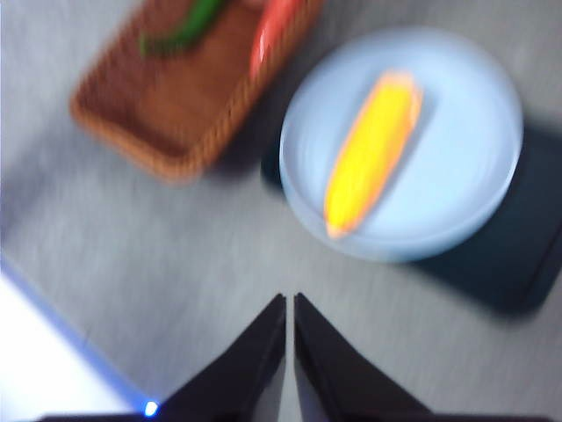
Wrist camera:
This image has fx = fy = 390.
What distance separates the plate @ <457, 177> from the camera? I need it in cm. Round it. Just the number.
34
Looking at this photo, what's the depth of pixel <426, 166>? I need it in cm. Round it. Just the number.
36
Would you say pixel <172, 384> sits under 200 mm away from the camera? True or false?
False
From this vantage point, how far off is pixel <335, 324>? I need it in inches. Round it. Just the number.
13
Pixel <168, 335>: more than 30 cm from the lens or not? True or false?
True
